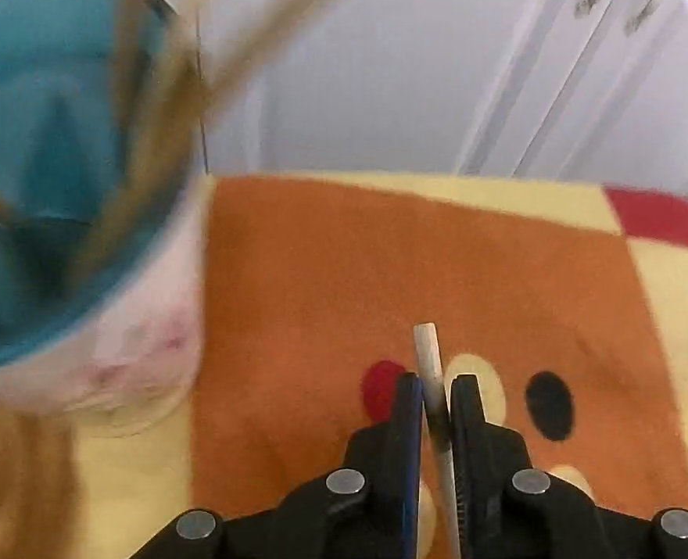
spatial distance the surface at (x=238, y=548) to the surface at (x=670, y=167) (centimetres)	83.7
camera range to the surface at (x=203, y=493) (centimetres)	18.0
camera range to the surface at (x=238, y=548) (centimetres)	6.9
